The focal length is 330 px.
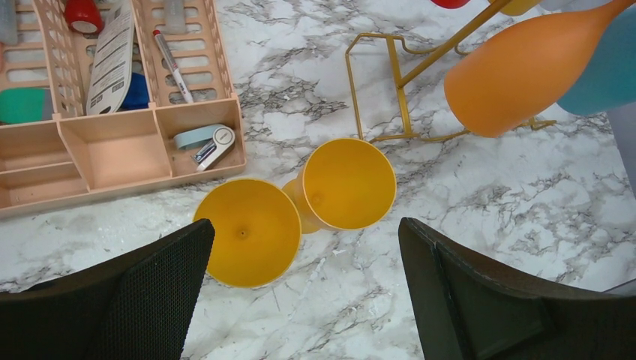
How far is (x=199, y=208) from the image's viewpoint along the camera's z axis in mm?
241

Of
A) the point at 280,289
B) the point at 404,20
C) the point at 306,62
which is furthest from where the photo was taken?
the point at 404,20

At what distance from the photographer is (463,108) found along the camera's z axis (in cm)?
29.5

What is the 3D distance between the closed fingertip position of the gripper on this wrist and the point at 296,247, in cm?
11.4

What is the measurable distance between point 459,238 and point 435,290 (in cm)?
42.8

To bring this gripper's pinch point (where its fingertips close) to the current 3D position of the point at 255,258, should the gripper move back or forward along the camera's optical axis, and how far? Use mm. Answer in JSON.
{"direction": "forward", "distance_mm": 154}

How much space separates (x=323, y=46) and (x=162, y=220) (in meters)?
0.331

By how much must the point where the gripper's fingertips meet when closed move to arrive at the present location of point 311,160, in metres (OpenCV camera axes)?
(-0.001, -0.039, 0.137)

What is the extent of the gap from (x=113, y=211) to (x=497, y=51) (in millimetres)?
419

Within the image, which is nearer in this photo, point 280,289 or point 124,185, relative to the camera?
point 124,185

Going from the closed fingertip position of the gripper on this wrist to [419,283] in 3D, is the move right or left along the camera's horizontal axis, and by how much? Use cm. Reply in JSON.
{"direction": "right", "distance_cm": 4.4}

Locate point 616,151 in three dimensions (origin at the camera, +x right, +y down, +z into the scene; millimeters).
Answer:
(582, -64, 633)

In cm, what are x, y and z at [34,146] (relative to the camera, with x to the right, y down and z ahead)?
(-29.1, -3.8, 32.5)

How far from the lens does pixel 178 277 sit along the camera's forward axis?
112 mm

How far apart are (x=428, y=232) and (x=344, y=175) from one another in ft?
0.726

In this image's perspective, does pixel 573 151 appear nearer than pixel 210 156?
No

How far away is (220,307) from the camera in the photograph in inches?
15.08

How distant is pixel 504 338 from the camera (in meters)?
0.066

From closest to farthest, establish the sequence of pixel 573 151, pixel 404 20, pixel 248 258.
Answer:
pixel 248 258 → pixel 404 20 → pixel 573 151

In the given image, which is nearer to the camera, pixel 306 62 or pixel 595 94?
pixel 595 94

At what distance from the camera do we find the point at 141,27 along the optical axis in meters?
0.361

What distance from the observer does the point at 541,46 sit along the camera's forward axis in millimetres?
237

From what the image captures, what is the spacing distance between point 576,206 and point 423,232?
61.9 cm

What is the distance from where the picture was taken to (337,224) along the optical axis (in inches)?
12.08

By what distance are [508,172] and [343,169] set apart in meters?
0.364

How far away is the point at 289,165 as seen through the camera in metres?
0.438

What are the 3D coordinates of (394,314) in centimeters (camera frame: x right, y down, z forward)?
(10.1, 17.9, 44.2)
